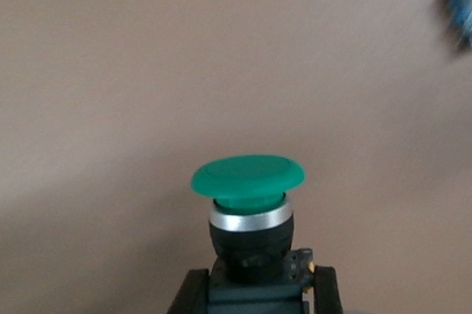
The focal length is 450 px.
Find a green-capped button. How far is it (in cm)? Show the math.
Pixel: (246, 184)
Endpoints: (191, 185), (297, 185)
Apparent size = 297 − 191 = 106 px
Real size ≈ 3.6 cm
Distance from the camera = focal length × real size / apparent size = 450 × 3.6 / 106 = 15.3 cm
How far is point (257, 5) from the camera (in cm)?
29.3
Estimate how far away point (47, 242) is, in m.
0.31
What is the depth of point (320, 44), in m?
0.29
